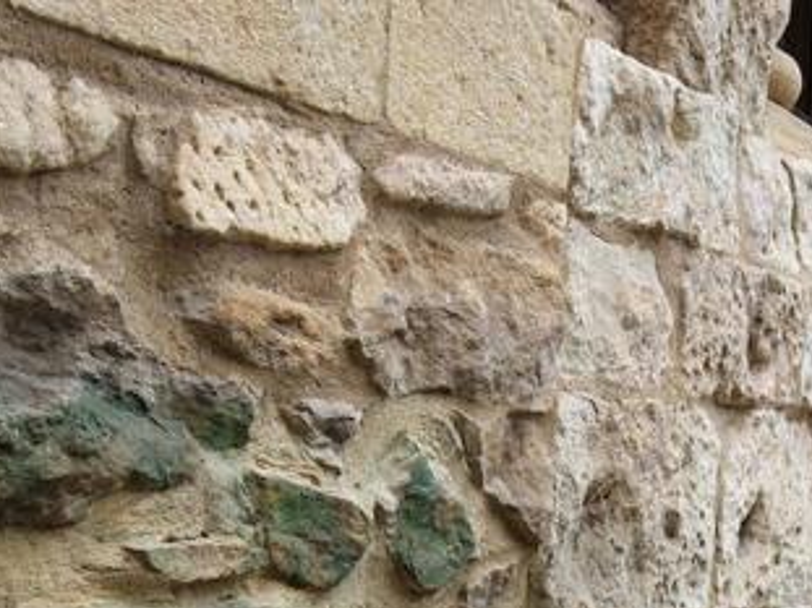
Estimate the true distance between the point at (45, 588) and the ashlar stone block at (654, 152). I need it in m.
1.29
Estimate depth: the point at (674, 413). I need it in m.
3.40
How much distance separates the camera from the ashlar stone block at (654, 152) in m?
3.31
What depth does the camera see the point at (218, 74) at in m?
2.57
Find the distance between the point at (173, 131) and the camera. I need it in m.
2.53
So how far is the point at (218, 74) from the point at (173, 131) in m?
0.10
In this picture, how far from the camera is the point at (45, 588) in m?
2.44
